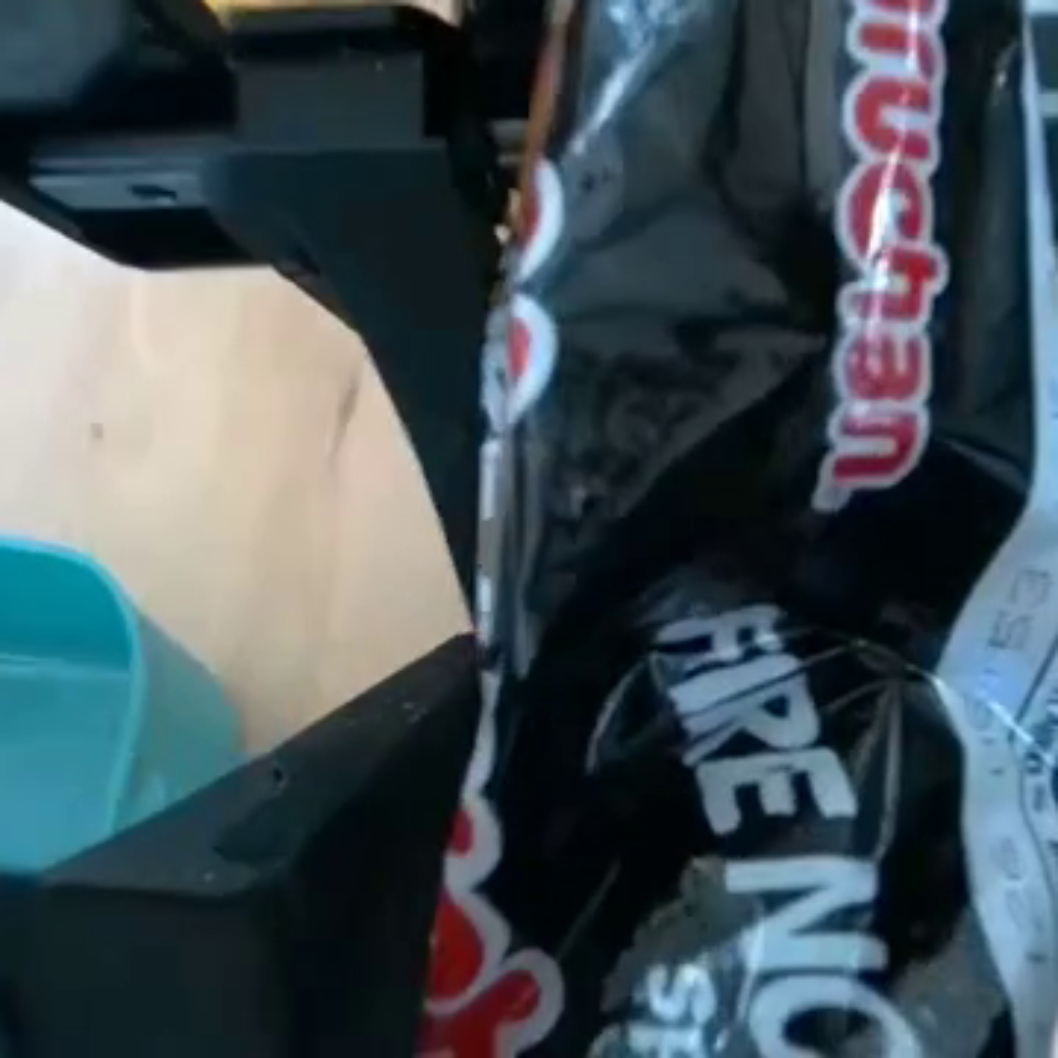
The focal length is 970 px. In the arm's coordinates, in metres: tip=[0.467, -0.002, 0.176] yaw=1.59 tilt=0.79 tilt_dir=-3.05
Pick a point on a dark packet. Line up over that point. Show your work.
Dark packet: at (780, 809)
Where the gripper would land: (734, 690)
Gap right in the picture ~ 0.003 m
Gap up in the picture ~ -0.018 m
Picture right, in the arm's axes = (cos(yaw), sin(yaw)) = (cos(1.59), sin(1.59)) = (-0.019, 1.000)
Picture up, in the arm's axes = (-sin(yaw), cos(yaw)) = (-1.000, -0.019)
Move = gap right * picture right + gap up * picture up = 0.003 * (-0.019, 1.000) + (-0.018) * (-1.000, -0.019) = (0.018, 0.003) m
Goal = tip + move = (0.467, -0.002) + (0.018, 0.003) = (0.485, 0.001) m
Distance to move = sqrt(0.018**2 + 0.003**2) = 0.018 m
Already lined up (within 0.02 m)? 0.018 < 0.02, so yes
